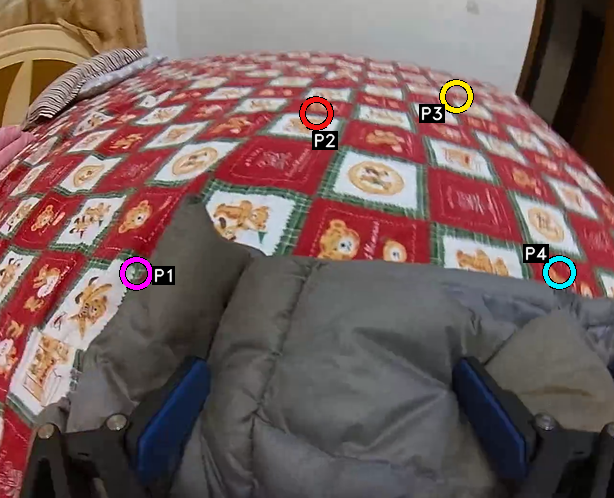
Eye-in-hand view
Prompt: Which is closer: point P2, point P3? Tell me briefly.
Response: Should be point P2.

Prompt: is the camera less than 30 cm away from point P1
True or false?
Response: true

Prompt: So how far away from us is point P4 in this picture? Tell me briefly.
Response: It's about 19.0 cm away.

